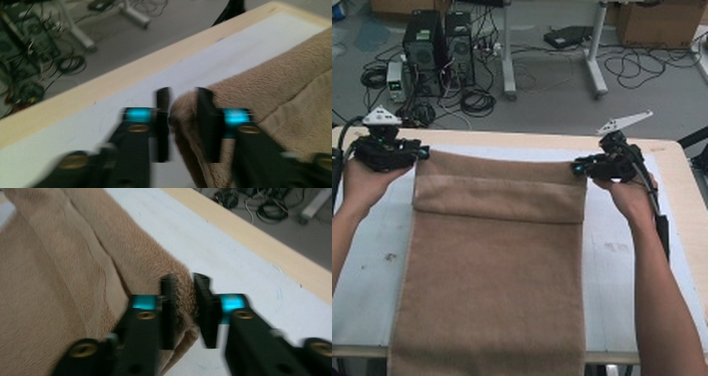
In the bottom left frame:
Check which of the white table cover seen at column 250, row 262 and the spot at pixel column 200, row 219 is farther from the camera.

I'd go with the spot at pixel column 200, row 219.

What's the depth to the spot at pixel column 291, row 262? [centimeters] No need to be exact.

It's 29 centimeters away.

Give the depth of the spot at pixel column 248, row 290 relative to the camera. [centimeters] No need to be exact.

That's 26 centimeters.

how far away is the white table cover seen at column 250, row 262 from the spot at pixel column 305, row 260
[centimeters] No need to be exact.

I'd say 10 centimeters.

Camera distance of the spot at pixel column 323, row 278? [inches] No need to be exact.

Depth: 11 inches.

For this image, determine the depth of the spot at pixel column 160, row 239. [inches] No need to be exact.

Estimated at 13 inches.

